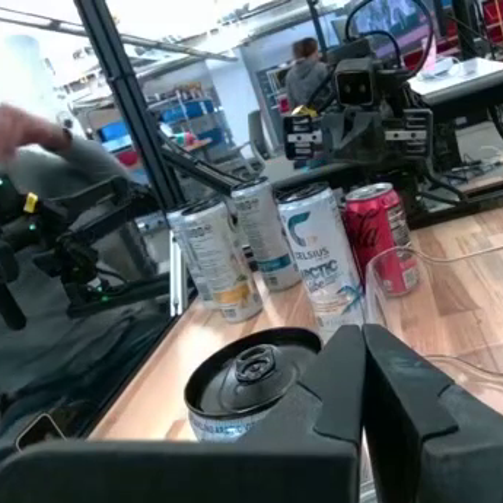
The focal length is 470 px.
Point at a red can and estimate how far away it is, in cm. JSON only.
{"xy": [375, 217], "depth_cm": 51.7}
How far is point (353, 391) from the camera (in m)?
0.073
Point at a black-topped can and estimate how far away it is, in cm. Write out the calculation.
Pixel: (242, 379)
Opposite edges: (191, 423), (309, 330)
Apparent span = √((309 − 191)² + (423 − 330)²) = 150 px
Physical span ≈ 5.6 cm
Distance = focal length × physical span ÷ apparent span = 470 × 5.6 ÷ 150 = 17.5 cm
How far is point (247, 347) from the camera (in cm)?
19.2
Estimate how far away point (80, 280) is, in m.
0.875
